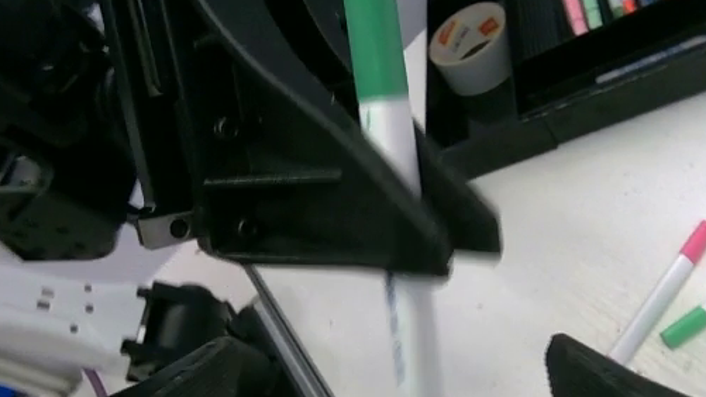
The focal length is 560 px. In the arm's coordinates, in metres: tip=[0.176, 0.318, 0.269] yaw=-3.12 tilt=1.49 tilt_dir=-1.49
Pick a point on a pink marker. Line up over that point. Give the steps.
Pink marker: pixel (694, 248)
Going straight down, the gripper lands at: (405, 348)
Offset right in the picture: about 0.078 m
Offset up in the picture: about 0.153 m
Picture right, in the arm's axes = (cos(yaw), sin(yaw)) = (cos(-3.12), sin(-3.12)) = (-1.000, -0.022)
Picture up, in the arm's axes = (-sin(yaw), cos(yaw)) = (0.022, -1.000)
Move = offset right * picture right + offset up * picture up = 0.078 * (-1.000, -0.022) + 0.153 * (0.022, -1.000) = (-0.075, -0.155) m
Target = tip + move = (0.176, 0.318) + (-0.075, -0.155) = (0.101, 0.163) m
Length of the move = sqrt((-0.075)^2 + (-0.155)^2) = 0.172 m
Lined up already (within 0.02 m)? 0.172 >= 0.02, so no
